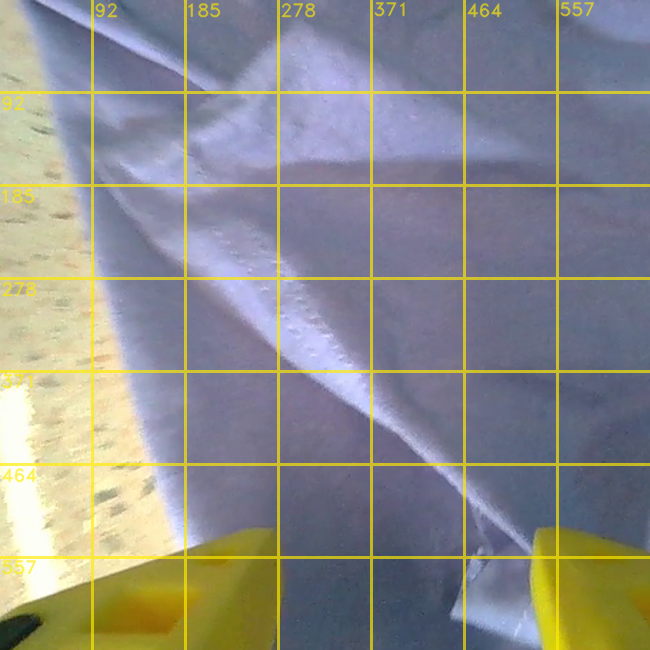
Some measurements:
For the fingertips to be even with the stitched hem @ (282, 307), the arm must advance 0.06 meters.
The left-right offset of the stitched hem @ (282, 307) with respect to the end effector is 0.03 meters left.
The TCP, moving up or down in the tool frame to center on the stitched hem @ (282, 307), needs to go 0.02 meters up.
